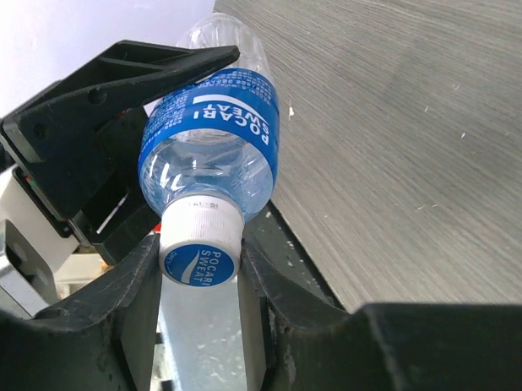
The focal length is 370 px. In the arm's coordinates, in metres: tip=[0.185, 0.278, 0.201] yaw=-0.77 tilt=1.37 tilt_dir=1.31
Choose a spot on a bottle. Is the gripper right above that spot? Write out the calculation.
Bottle: pixel (211, 137)
Where the gripper would land: (484, 250)
Gap right in the image: about 0.006 m, after correcting for the viewing angle (in raw pixels, the point is left of the landing spot)
Gap up in the image: about 0.044 m
Image right, in the arm's axes = (cos(yaw), sin(yaw)) = (cos(-0.77), sin(-0.77)) = (0.718, -0.696)
Image up, in the arm's axes = (-sin(yaw), cos(yaw)) = (0.696, 0.718)
Move = gap right * image right + gap up * image up = 0.006 * (0.718, -0.696) + 0.044 * (0.696, 0.718) = (0.035, 0.027) m
Goal = tip + move = (0.185, 0.278) + (0.035, 0.027) = (0.220, 0.305) m
Length of the move = sqrt(0.035^2 + 0.027^2) = 0.044 m
Lined up (within 0.02 m)? 0.044 >= 0.02, so no
